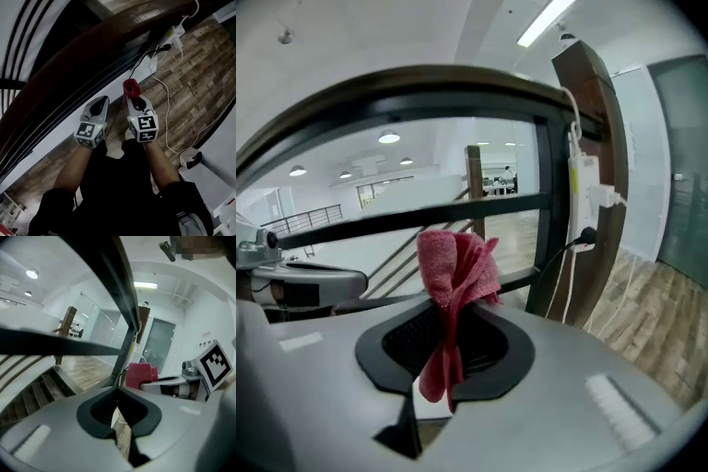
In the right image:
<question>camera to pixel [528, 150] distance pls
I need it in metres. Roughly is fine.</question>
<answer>roughly 2.49 metres</answer>
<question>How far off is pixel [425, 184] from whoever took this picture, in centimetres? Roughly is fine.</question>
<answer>roughly 133 centimetres</answer>
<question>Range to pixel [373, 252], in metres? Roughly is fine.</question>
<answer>roughly 1.37 metres</answer>
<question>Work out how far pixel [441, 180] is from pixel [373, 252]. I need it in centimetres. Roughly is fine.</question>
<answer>roughly 114 centimetres</answer>
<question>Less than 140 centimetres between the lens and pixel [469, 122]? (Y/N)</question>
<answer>N</answer>
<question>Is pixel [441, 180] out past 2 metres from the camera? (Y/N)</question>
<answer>N</answer>
